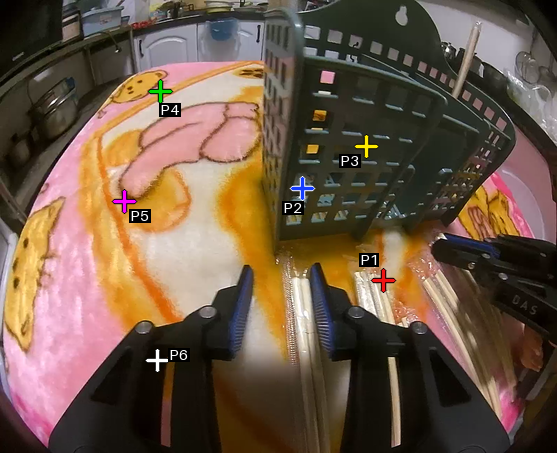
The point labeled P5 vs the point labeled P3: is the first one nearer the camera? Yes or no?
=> no
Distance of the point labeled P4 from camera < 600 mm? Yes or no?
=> yes
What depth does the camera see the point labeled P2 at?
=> 95 mm
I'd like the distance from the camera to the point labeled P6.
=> 58 mm
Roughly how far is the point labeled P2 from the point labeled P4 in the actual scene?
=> 355 mm
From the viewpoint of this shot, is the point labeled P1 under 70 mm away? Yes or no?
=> no
